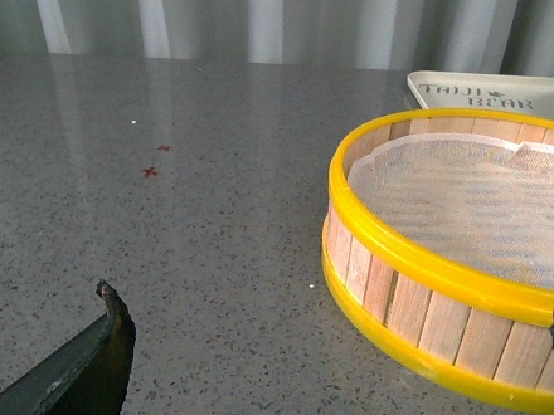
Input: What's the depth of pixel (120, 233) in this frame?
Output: 342 millimeters
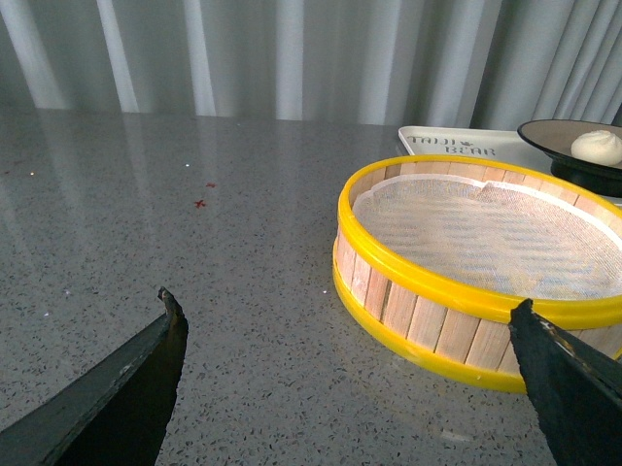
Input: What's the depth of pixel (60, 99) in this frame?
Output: 687 millimeters
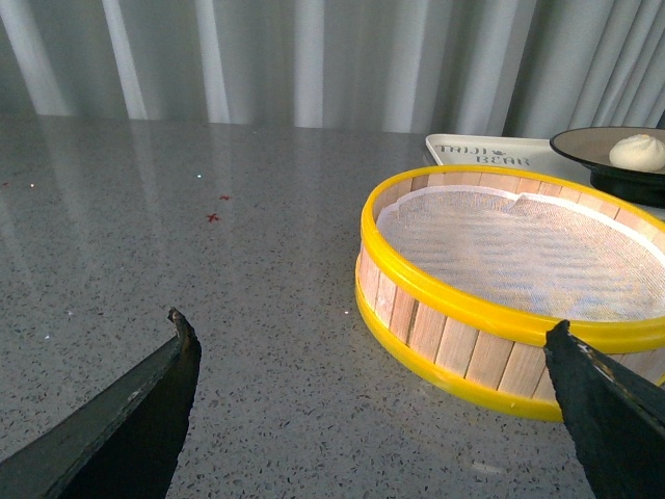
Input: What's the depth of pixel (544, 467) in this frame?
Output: 206 millimeters
